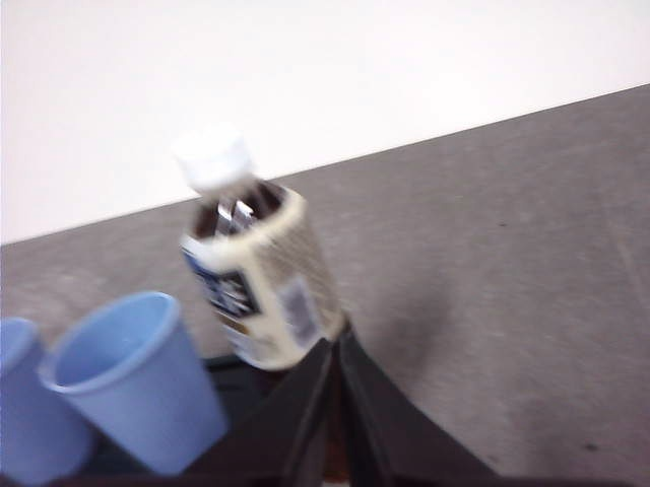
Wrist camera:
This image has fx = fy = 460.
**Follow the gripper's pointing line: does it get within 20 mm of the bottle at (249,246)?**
no

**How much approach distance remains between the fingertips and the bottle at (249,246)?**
8.6 cm

